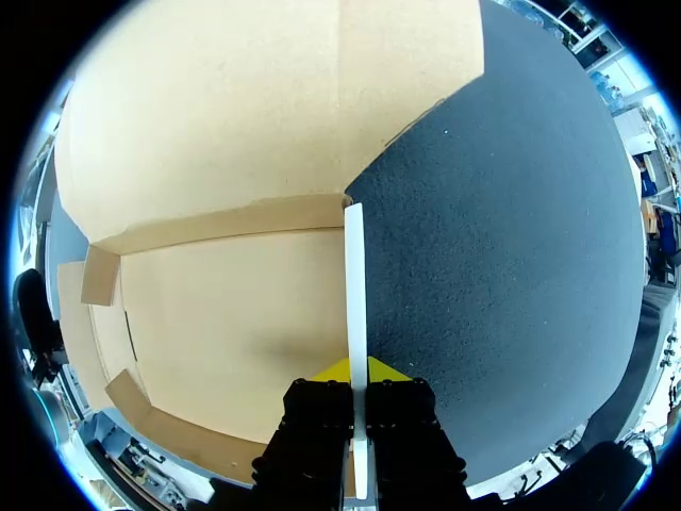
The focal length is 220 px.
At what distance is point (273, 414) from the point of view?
109 millimetres

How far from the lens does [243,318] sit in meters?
0.105

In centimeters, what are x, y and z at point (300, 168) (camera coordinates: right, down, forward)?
(-2.9, -5.3, 10.3)

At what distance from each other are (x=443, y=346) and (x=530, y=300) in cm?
6.7

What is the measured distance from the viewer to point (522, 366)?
0.113 metres

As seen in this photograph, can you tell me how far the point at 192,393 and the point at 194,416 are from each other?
27 millimetres

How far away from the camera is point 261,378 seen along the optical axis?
0.107 meters

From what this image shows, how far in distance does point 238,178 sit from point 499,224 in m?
0.148

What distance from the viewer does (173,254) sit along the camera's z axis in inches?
4.04

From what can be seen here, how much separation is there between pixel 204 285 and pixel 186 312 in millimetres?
24

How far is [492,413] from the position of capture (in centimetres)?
11.5

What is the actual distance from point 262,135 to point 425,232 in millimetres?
105

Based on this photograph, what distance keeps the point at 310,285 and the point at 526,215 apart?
13.4cm

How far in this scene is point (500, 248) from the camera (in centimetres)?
10.7

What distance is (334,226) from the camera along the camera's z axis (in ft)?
0.345

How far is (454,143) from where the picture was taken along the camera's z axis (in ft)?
0.339

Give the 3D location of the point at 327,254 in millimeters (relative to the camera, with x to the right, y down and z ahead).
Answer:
(-14, -9, 105)

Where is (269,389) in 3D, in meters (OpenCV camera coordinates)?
(-0.049, 0.066, 0.108)
